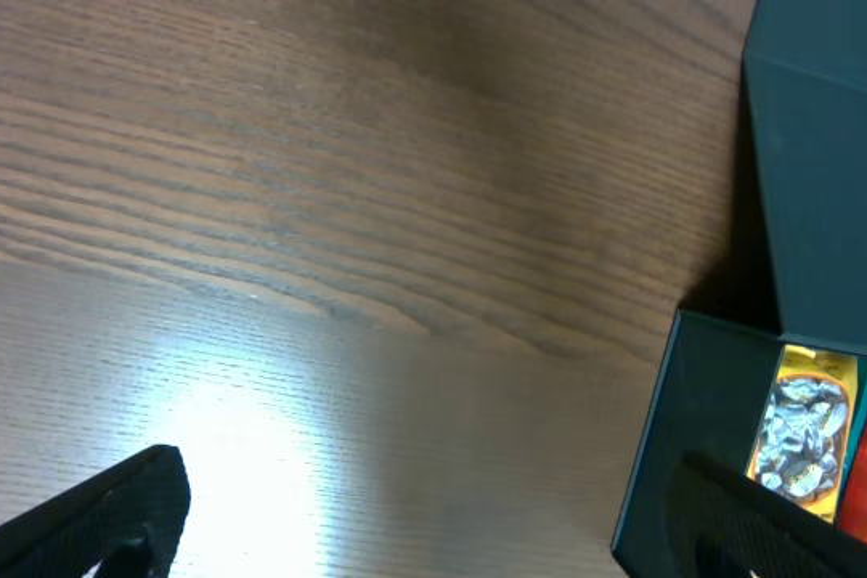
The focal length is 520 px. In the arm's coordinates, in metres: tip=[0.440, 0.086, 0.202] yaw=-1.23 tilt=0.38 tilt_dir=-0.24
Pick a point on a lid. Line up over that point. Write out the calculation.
Lid: pixel (837, 50)
Where the gripper would land: (340, 297)
Error right in the image ≈ 0.320 m
Error up in the image ≈ 0.158 m
Image right, in the arm's axes = (cos(yaw), sin(yaw)) = (cos(-1.23), sin(-1.23)) = (0.334, -0.942)
Image up, in the arm's axes = (-sin(yaw), cos(yaw)) = (0.942, 0.334)
Move = error right × image right + error up × image up = 0.320 × (0.334, -0.942) + 0.158 × (0.942, 0.334) = (0.256, -0.249) m
New position = tip + move = (0.440, 0.086) + (0.256, -0.249) = (0.696, -0.163) m
Length of the move = √(0.256² + (-0.249)²) = 0.357 m
Lined up before moving (within 0.02 m)? 0.357 ≥ 0.02, so no
